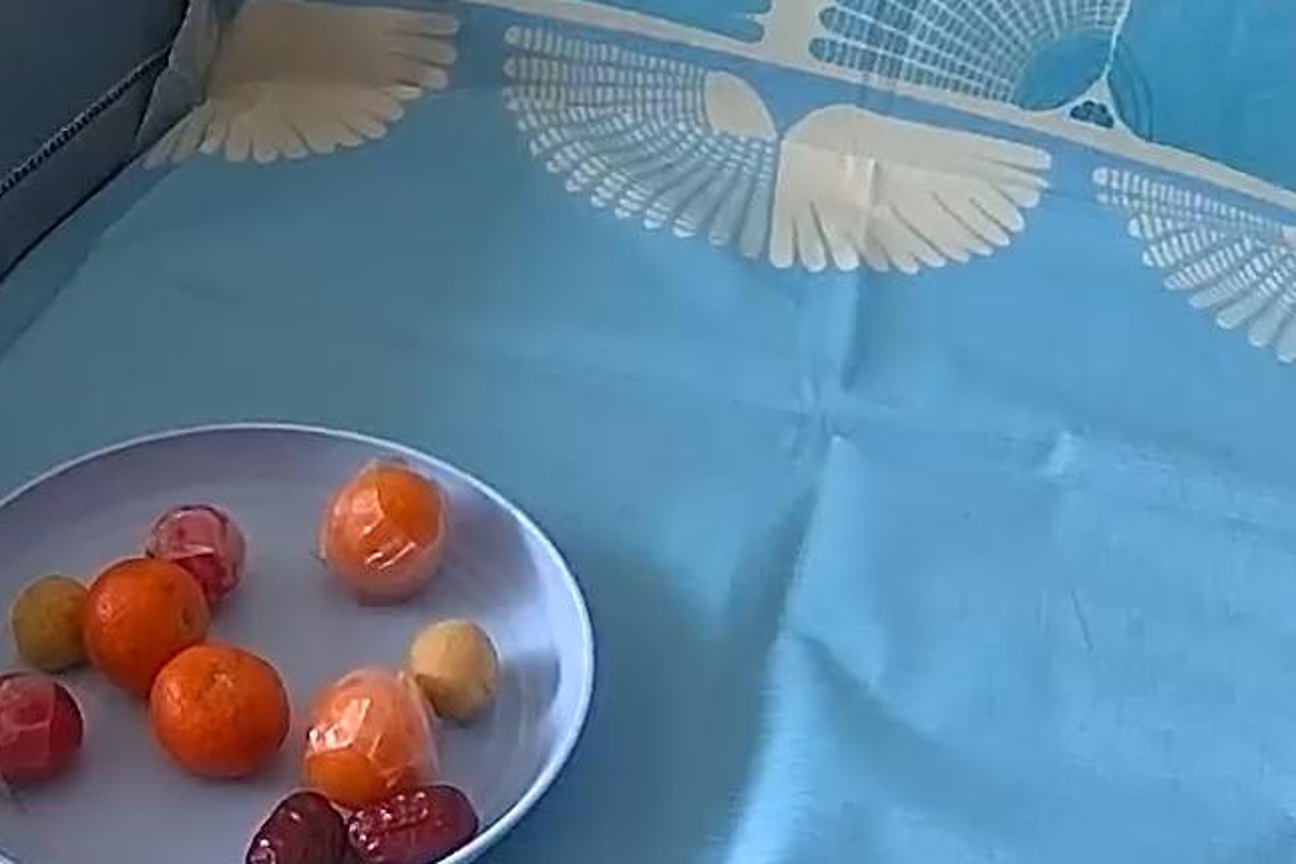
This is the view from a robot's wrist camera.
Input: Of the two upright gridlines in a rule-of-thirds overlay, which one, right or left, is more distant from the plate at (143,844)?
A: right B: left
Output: A: right
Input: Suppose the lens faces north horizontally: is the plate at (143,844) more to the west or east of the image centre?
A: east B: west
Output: B: west
